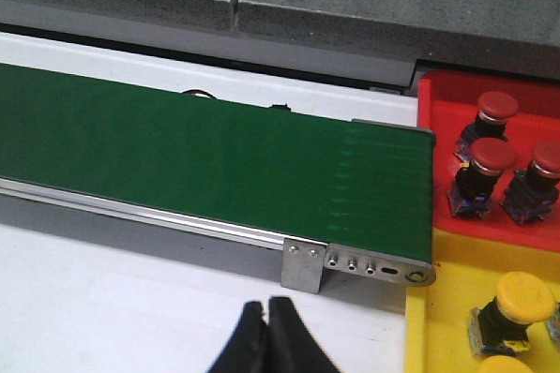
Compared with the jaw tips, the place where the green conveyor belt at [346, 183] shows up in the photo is higher.
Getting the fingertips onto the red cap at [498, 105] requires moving 9 inches to the right, 0 inches up and 14 inches forward.
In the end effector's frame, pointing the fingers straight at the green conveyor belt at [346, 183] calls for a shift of 3 inches to the right and 2 inches down.
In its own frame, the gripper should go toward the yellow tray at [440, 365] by 5 inches to the right and 7 inches down.
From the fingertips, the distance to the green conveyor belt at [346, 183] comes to 11 inches.
